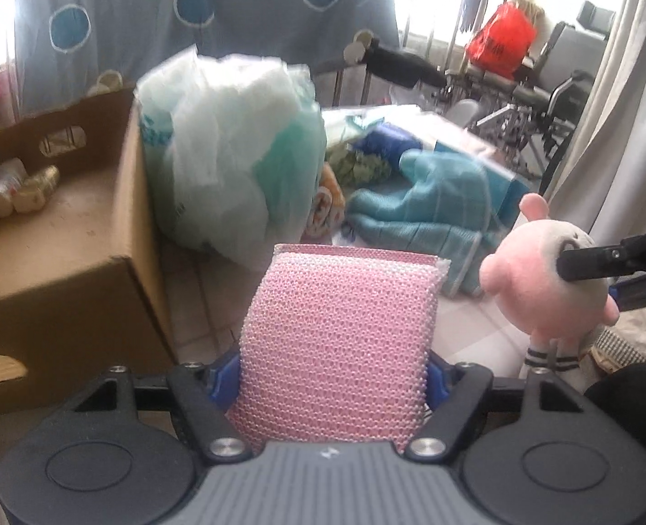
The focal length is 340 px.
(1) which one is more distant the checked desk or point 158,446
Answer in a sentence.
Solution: This photo doesn't show any checked desk.
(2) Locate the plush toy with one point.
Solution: 534,277
